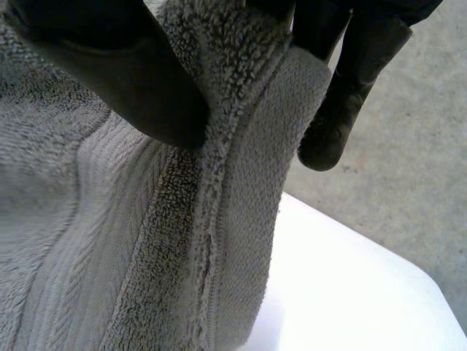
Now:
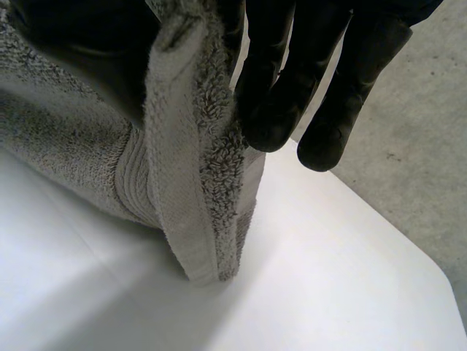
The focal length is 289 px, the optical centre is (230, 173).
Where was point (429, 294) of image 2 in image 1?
[419, 304]
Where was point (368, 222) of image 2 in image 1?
[341, 241]
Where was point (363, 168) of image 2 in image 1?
[323, 187]
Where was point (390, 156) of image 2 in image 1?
[346, 170]
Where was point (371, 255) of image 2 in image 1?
[350, 277]
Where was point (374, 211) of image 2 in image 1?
[346, 228]
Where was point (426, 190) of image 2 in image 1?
[388, 195]
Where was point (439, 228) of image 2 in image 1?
[411, 230]
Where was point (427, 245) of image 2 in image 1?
[406, 250]
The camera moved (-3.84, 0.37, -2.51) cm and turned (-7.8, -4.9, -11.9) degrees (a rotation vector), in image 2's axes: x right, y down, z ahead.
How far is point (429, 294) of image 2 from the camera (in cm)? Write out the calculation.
Match in image 1: (419, 304)
Lens distortion: small
Without the rotation = (419, 304) rotated by (7.8, 4.9, 11.9) degrees = (415, 303)
Disparity in x = 415 − 429 = -14 px
Pixels from centre = 415 − 230 = 185 px
Depth = (focal length × move right − pixels from centre × move ahead) / disparity = (289 × (-3.84) − 185 × (-2.51)) / (-14) = (-1109.76 − (-464.35)) / (-14) = -645.41 / (-14) = 46.1 cm
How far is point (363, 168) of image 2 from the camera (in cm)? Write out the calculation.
Match in image 1: (323, 187)
Lens distortion: small
Without the rotation = (323, 187) rotated by (7.8, 4.9, 11.9) degrees = (350, 170)
Disparity in x = 350 − 363 = -13 px
Pixels from centre = 350 − 230 = 120 px
Depth = (focal length × move right − pixels from centre × move ahead) / disparity = (289 × (-3.84) − 120 × (-2.51)) / (-13) = (-1109.76 − (-301.2)) / (-13) = -808.56 / (-13) = 62.2 cm
